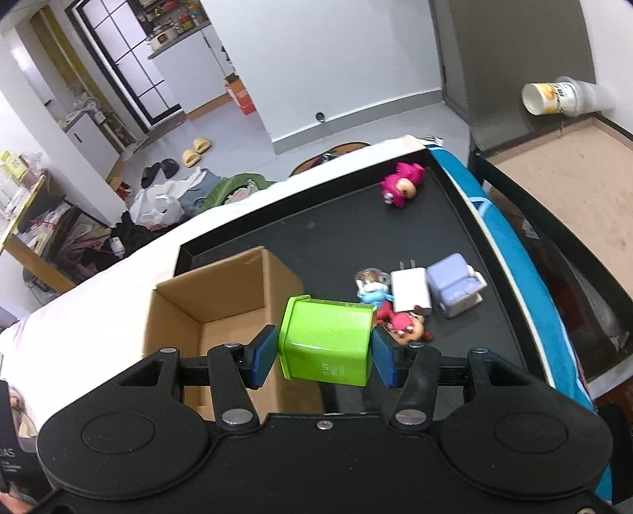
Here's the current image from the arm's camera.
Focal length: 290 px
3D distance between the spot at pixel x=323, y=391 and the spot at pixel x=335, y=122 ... 1.335 m
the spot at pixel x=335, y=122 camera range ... 1.337 m
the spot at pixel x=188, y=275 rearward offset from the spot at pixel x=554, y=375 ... 0.093 m
